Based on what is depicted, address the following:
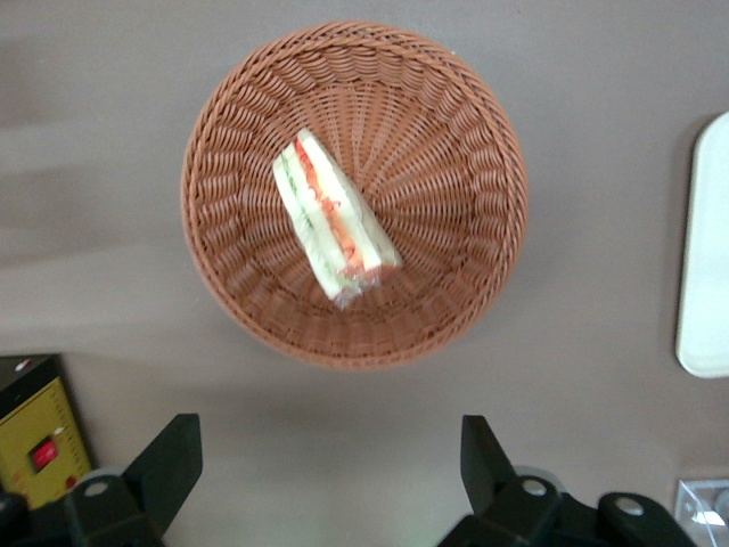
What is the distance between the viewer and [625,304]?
448 mm

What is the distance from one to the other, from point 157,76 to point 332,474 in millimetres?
462

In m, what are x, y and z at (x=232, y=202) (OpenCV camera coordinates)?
(-0.126, -0.072, 0.413)

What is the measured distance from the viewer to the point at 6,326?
480 millimetres

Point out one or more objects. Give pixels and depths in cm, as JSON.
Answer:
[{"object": "sandwich", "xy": [330, 222], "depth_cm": 33.0}, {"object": "round reddish-brown basket", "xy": [456, 171], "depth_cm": 39.7}, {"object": "cream tray", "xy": [705, 262], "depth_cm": 43.0}]

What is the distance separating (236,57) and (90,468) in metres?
0.49

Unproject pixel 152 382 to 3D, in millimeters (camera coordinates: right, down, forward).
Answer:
(-244, 116, 498)

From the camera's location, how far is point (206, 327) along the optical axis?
18.62 inches

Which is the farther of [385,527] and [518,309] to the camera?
[385,527]

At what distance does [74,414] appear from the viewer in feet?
1.69

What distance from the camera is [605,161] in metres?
0.40

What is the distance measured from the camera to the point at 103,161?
0.42m

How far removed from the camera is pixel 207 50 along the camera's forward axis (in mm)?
385

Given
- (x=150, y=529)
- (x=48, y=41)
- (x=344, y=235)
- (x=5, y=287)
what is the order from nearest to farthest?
1. (x=150, y=529)
2. (x=344, y=235)
3. (x=48, y=41)
4. (x=5, y=287)

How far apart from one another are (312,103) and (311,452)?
0.39 meters

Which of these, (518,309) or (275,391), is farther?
(275,391)

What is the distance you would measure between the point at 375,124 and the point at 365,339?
0.652 ft

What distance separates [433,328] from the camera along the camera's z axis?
412mm
